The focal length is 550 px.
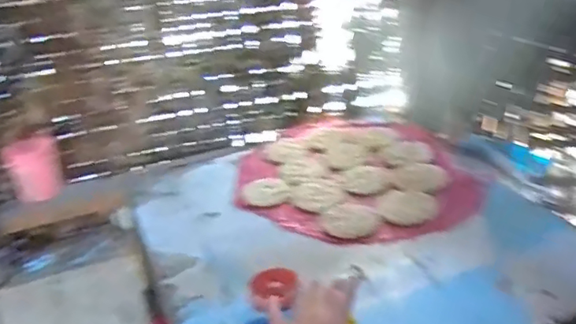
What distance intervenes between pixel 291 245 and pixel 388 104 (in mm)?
690

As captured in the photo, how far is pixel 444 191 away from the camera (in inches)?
33.14

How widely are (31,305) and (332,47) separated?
84.4cm

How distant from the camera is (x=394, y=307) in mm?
647

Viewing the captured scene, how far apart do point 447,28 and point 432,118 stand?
0.21m

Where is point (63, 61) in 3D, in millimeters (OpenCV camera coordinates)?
(-453, -202, 1090)

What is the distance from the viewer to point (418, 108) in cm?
132.7

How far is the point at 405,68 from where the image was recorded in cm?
131.7

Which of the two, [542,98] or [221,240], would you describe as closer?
[221,240]

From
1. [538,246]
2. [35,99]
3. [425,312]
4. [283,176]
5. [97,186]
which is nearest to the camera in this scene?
[425,312]

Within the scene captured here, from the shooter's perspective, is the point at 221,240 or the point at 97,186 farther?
the point at 97,186

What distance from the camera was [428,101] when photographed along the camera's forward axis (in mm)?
1311

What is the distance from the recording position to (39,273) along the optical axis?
1124 mm

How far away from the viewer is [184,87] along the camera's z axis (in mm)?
1220

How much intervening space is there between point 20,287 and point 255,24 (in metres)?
0.73

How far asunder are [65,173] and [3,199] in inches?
5.37

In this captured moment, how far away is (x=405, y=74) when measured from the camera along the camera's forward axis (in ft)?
4.32

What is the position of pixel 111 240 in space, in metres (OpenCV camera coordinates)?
(-0.367, 0.162, 1.141)

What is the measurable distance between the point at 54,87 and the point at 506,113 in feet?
3.08

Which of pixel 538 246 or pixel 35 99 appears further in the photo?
pixel 35 99

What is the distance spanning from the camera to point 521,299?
0.63 meters

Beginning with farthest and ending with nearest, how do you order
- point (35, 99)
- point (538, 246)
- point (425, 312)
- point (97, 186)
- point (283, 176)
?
point (97, 186), point (35, 99), point (283, 176), point (538, 246), point (425, 312)

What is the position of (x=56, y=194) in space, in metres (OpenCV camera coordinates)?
(-0.500, 0.069, 1.175)
